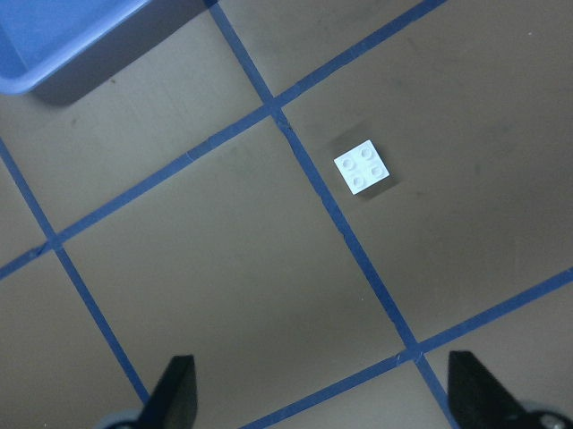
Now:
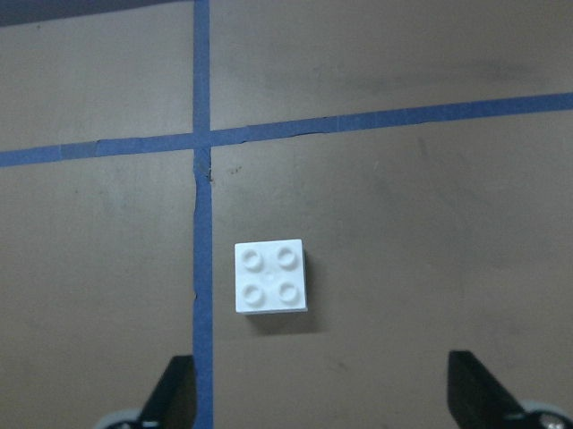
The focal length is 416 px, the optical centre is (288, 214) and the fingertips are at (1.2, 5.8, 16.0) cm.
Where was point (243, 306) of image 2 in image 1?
[356, 189]
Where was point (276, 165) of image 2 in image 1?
[327, 100]
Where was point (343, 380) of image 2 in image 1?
[423, 200]
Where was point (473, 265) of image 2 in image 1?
[470, 104]
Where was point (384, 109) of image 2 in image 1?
[377, 28]
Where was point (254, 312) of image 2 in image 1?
[363, 190]
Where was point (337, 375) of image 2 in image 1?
[418, 199]
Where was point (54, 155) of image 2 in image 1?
[187, 160]
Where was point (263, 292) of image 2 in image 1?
[363, 178]
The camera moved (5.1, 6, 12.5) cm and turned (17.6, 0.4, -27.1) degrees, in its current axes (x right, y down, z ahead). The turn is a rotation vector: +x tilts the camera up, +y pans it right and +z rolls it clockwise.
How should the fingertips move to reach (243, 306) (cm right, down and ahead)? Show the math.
In image 1: (356, 189)
Lens distortion: small
Without the rotation = (356, 189) rotated by (-17.6, -0.4, 27.1) degrees = (329, 349)
Parallax in x = 329 − 243 = 86 px
Pixels from centre = 329 − 288 = 41 px
Depth = (focal length × move right − pixels from centre × move ahead) ÷ parallax = (416 × 5.1 − 41 × 12.5) ÷ 86 = (2121.6 − 512.5) ÷ 86 = 1609.1 ÷ 86 = 18.7 cm
Right of the camera = (x − centre x) × depth ÷ focal length = (243 − 288) × 18.7 ÷ 416 = -2.0 cm
Down from the camera = (y − centre y) × depth ÷ focal length = (306 − 214) × 18.7 ÷ 416 = 4.1 cm
From the fingertips = (right, down, depth) − fingertips = (-2.0, 4.1, 18.7) − (1.2, 5.8, 16.0) = (-3.2, -1.7, 2.7) cm
If I closed now, would that point be between the fingertips? no
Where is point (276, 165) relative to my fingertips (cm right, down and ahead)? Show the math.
In image 1: (327, 100)
Lens distortion: small
Without the rotation = (327, 100) rotated by (-17.6, -0.4, 27.1) degrees = (340, 254)
Parallax in y = 254 − 165 = 89 px
Pixels from centre = 254 − 214 = 40 px
Depth = (focal length × move down − pixels from centre × move ahead) ÷ parallax = (416 × 6 − 40 × 12.5) ÷ 89 = (2496 − 500) ÷ 89 = 1996 ÷ 89 = 22.4 cm
Right of the camera = (x − centre x) × depth ÷ focal length = (276 − 288) × 22.4 ÷ 416 = -0.6 cm
Down from the camera = (y − centre y) × depth ÷ focal length = (165 − 214) × 22.4 ÷ 416 = -2.6 cm
From the fingertips = (right, down, depth) − fingertips = (-0.6, -2.6, 22.4) − (1.2, 5.8, 16.0) = (-1.8, -8.4, 6.4) cm
If I closed now, would that point be between the fingertips? no
